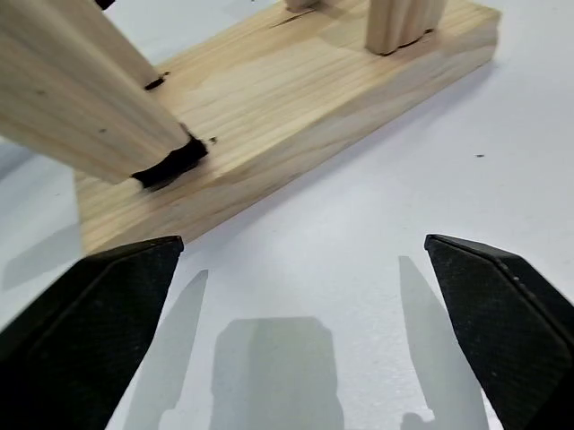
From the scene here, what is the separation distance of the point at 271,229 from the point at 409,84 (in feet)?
0.378

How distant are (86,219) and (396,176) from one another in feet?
0.531

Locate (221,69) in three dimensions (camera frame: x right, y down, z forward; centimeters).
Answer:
(-5.1, -10.9, 18.7)

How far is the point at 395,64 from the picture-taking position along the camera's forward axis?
0.152 metres

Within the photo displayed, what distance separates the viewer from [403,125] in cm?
16.5

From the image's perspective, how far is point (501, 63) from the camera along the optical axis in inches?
6.94

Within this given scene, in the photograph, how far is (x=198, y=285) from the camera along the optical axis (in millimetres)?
136

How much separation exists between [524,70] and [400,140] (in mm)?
96

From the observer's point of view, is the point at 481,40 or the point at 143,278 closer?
the point at 143,278

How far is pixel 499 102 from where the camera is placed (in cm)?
16.0

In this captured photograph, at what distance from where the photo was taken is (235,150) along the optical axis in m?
0.139

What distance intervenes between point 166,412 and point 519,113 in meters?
0.230

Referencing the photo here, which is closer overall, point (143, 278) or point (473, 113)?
point (143, 278)

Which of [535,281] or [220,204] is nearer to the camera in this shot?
[535,281]

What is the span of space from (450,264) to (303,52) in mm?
161

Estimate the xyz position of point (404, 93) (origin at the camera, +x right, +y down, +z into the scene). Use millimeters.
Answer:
(63, -79, 160)

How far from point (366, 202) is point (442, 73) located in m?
0.098

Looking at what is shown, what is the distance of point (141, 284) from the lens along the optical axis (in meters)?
0.078

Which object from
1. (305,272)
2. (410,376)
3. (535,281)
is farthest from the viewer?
(305,272)

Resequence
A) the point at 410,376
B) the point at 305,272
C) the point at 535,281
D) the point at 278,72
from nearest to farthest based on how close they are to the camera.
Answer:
the point at 535,281 → the point at 410,376 → the point at 305,272 → the point at 278,72

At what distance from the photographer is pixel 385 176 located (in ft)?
0.485

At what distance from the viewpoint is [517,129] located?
148 mm

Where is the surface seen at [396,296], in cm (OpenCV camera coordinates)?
(4.3, 2.9, 11.6)
